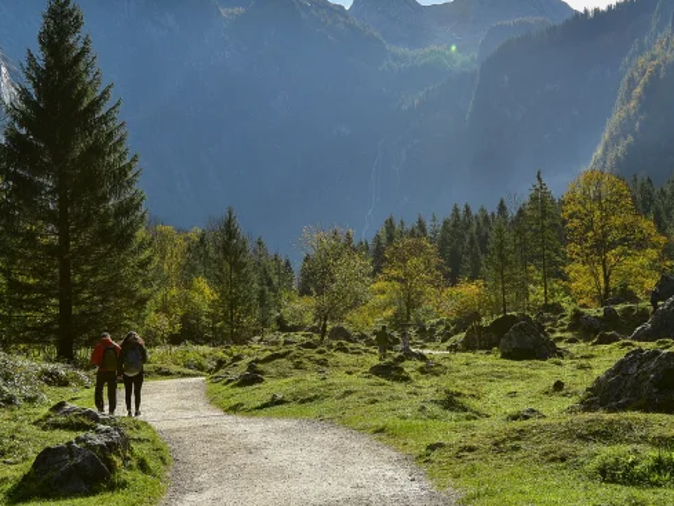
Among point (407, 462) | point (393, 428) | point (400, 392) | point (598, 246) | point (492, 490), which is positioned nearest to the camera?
point (492, 490)

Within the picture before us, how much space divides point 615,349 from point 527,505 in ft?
102

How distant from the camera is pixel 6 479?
16.0 m

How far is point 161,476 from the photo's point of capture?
18226 mm

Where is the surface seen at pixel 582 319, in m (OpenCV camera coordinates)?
(18.90, 5.09, 54.65)

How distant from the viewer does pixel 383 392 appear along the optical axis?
1161 inches

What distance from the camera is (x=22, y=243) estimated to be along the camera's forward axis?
40.7m

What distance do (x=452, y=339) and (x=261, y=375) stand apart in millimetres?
27172

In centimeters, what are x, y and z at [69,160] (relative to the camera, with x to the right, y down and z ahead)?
(-1384, -491, 4056)

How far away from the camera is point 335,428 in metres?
24.5

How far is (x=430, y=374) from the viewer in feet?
123

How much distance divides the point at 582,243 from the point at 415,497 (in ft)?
170

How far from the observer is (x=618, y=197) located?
6014cm

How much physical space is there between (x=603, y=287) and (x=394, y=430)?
49770 mm

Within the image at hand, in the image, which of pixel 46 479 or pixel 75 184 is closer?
pixel 46 479

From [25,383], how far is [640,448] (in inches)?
917

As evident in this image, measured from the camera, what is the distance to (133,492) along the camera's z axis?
16.0m

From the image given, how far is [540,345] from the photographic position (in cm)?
4308

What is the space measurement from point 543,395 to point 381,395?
6331 millimetres

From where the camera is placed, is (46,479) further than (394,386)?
No

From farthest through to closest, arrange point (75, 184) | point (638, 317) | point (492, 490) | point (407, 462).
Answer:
1. point (638, 317)
2. point (75, 184)
3. point (407, 462)
4. point (492, 490)

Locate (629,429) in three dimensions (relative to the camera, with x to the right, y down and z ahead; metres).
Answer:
(7.20, 4.34, 17.45)
